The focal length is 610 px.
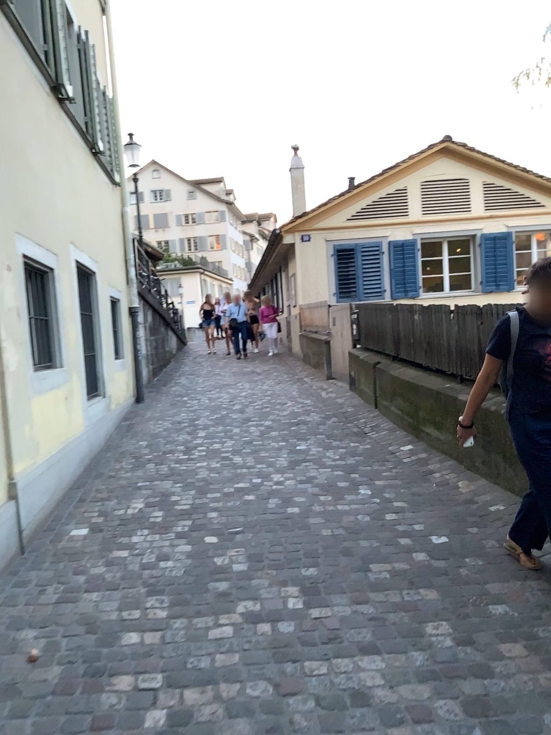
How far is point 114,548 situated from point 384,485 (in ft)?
6.54

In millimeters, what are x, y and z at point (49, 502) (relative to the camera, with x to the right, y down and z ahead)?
(-1448, 918, 3941)

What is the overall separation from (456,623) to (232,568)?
1123mm

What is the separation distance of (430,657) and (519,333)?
1.42 meters

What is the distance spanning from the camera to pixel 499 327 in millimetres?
2863

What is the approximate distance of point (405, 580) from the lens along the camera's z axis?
117 inches

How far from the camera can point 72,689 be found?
2.19m

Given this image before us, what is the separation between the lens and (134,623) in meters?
2.63

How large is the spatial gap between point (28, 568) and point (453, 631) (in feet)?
6.96

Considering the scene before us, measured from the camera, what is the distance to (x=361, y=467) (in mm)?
4953

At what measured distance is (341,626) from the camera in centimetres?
258

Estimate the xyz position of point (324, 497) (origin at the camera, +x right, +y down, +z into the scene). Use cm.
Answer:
(35, 95, 425)

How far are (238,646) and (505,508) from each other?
2.08 meters

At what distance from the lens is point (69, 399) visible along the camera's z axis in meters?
4.80

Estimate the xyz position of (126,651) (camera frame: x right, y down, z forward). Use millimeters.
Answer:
(-585, 1154, 2424)

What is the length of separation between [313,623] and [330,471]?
7.62 feet

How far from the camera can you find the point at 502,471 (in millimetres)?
4160

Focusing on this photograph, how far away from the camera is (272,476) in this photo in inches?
189
